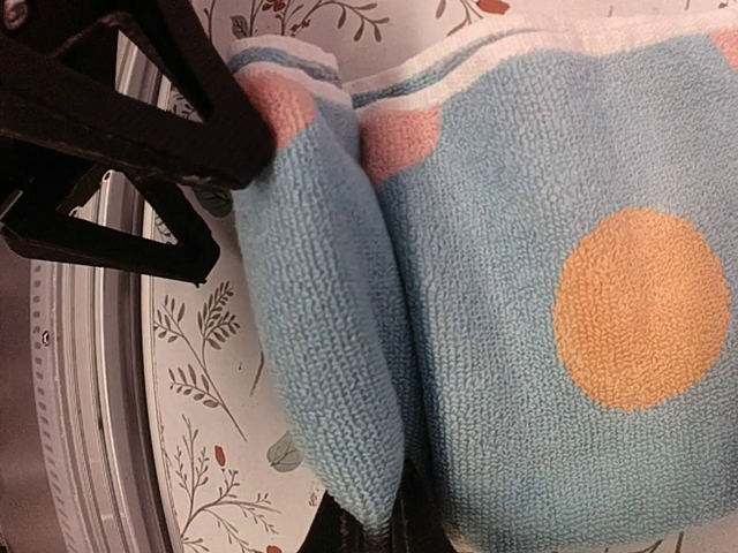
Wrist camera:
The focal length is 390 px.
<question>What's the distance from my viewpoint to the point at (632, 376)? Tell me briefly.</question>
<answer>70 mm.</answer>
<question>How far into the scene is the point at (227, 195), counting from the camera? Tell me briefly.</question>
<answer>About 141 mm from the camera.</answer>
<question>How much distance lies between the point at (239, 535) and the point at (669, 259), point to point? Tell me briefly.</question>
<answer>Looks like 172 mm.</answer>
